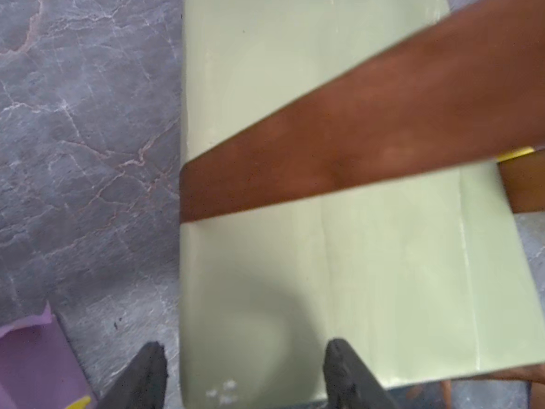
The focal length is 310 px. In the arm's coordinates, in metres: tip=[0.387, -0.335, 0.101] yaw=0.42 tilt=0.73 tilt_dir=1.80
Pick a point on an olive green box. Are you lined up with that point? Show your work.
Olive green box: at (271, 52)
Where the gripper would land if lowered straight down: (238, 359)
Gap right in the image: about 0.012 m
Gap up in the image: about 0.099 m
Image right, in the arm's axes = (cos(yaw), sin(yaw)) = (cos(0.42), sin(0.42)) = (0.913, 0.408)
Image up, in the arm's axes = (-sin(yaw), cos(yaw)) = (-0.408, 0.913)
Move = gap right * image right + gap up * image up = 0.012 * (0.913, 0.408) + 0.099 * (-0.408, 0.913) = (-0.029, 0.095) m
Target = tip + move = (0.387, -0.335) + (-0.029, 0.095) = (0.358, -0.240) m
Distance to move = sqrt((-0.029)^2 + 0.095^2) = 0.099 m
Lined up (within 0.02 m)? 0.099 >= 0.02, so no
